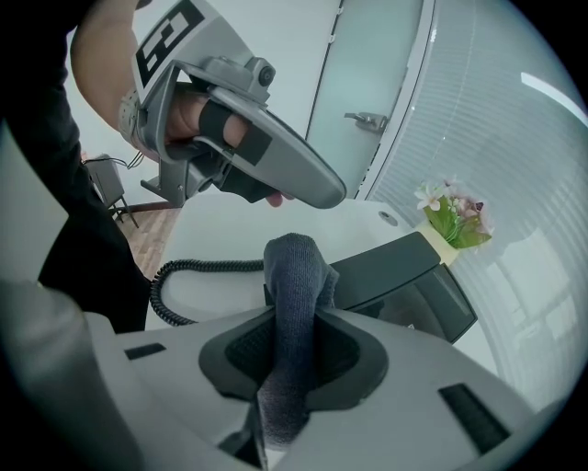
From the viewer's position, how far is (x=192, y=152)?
81 millimetres

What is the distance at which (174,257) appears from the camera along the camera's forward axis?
15.1cm

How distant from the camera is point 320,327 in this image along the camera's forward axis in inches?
3.10

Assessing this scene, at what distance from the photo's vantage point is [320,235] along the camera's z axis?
0.242 metres

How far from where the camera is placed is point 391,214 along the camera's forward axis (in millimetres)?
386

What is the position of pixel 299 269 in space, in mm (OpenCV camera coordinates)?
(4, 24, 98)

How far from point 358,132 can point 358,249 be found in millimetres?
639

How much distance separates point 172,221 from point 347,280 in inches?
66.46

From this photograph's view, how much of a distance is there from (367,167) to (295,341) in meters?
0.672

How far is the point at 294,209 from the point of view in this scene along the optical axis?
286 mm

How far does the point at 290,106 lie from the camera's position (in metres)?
0.923

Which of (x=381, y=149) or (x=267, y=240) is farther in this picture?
(x=381, y=149)

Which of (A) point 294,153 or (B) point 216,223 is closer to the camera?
(A) point 294,153

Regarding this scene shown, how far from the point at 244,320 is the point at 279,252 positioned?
0.053 m

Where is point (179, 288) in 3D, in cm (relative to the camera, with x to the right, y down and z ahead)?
(-13.2, 6.1, 12.6)

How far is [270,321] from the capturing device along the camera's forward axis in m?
0.079

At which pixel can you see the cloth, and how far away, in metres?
[296,268], 0.098 metres

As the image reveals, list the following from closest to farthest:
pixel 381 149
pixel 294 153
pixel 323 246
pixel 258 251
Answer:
pixel 294 153 → pixel 258 251 → pixel 323 246 → pixel 381 149
